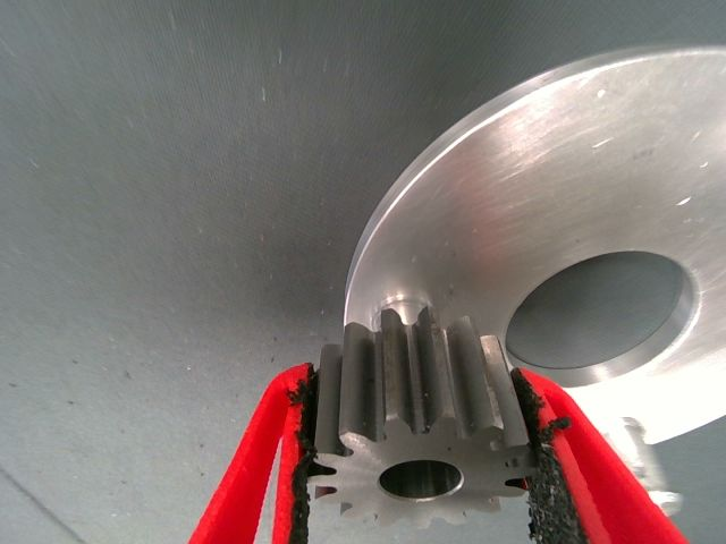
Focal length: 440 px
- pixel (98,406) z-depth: 5.7in
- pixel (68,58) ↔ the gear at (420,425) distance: 3.7in
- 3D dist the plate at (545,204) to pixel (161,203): 3.4in
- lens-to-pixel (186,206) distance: 4.0in
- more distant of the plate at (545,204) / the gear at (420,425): the plate
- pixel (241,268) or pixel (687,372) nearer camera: pixel (241,268)
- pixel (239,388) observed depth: 5.5in
